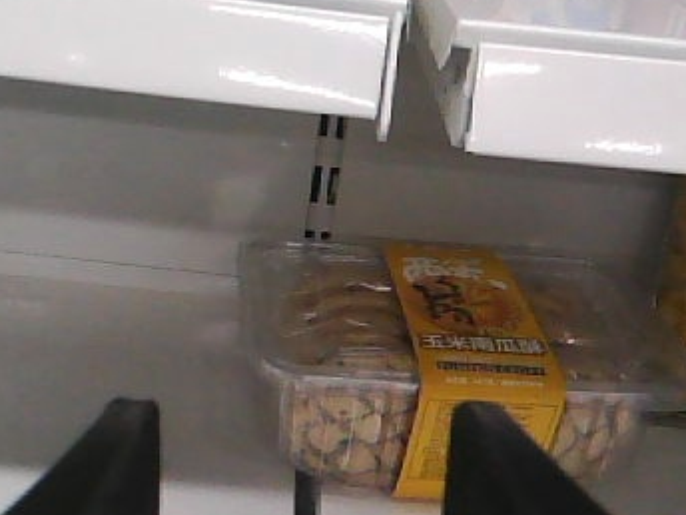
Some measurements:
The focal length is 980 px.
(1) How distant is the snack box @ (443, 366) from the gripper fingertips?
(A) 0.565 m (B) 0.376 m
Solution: B
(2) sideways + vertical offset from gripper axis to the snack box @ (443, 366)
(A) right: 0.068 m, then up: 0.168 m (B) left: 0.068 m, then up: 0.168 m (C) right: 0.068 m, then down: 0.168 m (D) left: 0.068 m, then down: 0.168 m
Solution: C
